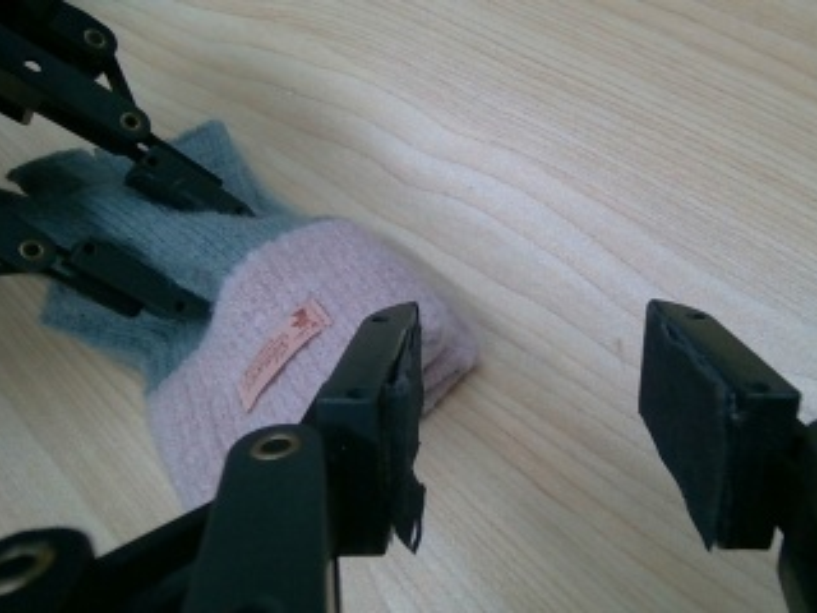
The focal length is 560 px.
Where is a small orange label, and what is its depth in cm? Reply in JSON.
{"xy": [310, 320], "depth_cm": 14.3}
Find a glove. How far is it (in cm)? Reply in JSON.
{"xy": [279, 264], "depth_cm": 15.2}
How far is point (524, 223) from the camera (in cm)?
18.8
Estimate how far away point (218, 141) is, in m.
0.208
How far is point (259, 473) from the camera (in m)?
0.062
